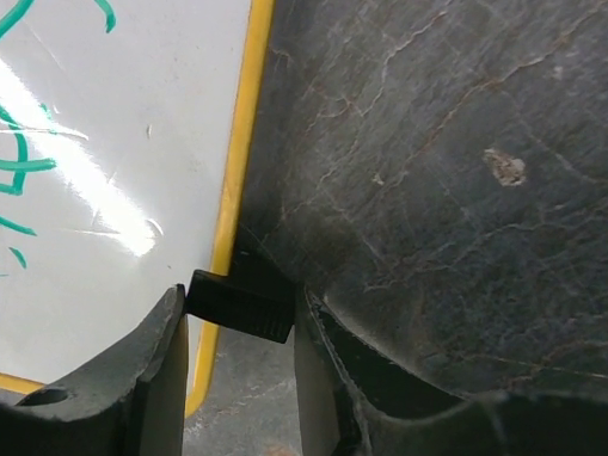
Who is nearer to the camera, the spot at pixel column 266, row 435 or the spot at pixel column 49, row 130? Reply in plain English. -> It looks like the spot at pixel column 49, row 130 is nearer.
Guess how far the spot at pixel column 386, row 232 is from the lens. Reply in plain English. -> It's about 14.0 cm away.
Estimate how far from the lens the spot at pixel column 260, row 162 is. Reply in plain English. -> The depth is 17.3 cm.
